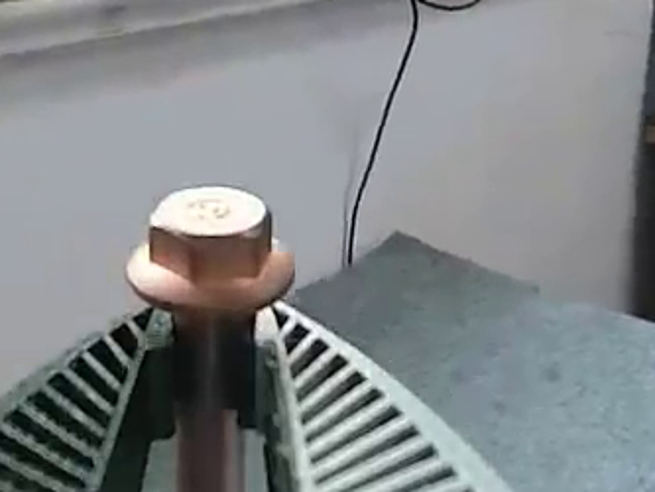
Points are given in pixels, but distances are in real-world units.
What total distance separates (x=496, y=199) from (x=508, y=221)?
1.64 inches

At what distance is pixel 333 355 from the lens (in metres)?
0.113

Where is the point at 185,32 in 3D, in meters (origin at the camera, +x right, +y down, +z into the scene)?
(-0.091, -0.139, 0.565)

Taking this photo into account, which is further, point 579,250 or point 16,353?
point 579,250

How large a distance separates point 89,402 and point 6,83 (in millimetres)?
408

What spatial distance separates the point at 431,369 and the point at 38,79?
33.3 centimetres

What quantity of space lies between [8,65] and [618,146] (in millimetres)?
858

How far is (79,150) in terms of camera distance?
0.524 m

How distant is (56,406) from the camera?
104mm

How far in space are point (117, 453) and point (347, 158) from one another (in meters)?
0.649

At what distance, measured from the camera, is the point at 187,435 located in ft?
0.423

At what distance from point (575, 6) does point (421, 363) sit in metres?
0.499

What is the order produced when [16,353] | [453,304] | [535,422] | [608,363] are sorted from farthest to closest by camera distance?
[453,304] → [608,363] → [535,422] → [16,353]

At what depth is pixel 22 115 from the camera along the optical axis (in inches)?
19.12

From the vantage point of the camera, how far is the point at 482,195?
92.9cm

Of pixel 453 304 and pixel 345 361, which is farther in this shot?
pixel 453 304

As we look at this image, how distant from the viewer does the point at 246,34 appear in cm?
61.0

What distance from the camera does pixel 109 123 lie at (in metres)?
0.536

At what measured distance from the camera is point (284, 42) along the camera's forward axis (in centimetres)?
64.2

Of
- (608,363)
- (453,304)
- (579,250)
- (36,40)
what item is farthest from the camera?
(579,250)

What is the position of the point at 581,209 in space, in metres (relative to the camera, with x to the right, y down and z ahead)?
(0.301, -0.045, 1.113)

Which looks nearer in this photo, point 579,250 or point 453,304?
point 453,304

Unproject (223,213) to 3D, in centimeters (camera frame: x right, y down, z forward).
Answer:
(-1.4, -0.4, 12.3)
